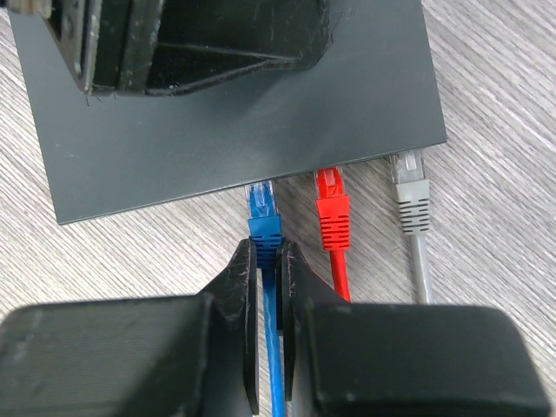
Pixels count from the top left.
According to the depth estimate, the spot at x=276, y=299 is 0.133 metres from the camera.
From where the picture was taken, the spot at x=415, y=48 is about 0.123 metres away.
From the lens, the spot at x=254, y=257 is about 0.120 metres away.
